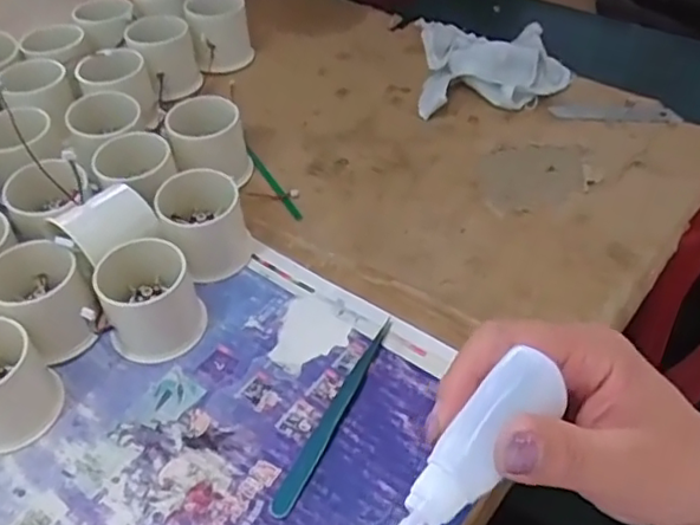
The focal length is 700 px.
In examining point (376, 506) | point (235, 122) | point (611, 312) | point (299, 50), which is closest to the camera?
point (376, 506)

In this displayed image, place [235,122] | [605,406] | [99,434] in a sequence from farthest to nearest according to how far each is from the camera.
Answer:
[235,122] > [99,434] > [605,406]

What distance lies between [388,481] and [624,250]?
216 mm

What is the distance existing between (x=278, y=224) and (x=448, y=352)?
0.507 ft

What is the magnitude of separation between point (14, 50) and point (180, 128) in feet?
0.57

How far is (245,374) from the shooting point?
40.1 cm

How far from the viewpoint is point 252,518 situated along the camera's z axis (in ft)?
1.12

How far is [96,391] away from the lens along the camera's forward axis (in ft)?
1.30

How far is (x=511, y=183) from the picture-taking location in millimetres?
501

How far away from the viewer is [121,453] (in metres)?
0.37

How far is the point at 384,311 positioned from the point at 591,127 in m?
0.25

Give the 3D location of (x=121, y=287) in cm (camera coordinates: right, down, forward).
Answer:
(-13.6, 1.5, 41.7)

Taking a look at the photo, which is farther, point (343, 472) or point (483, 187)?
point (483, 187)

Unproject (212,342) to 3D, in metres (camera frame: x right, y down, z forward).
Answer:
(-0.081, 0.047, 0.416)

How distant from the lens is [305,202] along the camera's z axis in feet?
1.63

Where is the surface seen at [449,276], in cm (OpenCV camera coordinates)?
(6.3, 0.9, 44.7)

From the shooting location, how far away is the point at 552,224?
0.47 metres

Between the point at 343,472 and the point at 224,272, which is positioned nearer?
the point at 343,472

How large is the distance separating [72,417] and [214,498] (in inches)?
3.82

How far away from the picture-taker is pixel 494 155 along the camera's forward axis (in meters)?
0.53

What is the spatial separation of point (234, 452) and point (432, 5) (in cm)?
51.3

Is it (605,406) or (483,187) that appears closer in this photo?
(605,406)

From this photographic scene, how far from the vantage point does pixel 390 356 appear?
1.323 feet
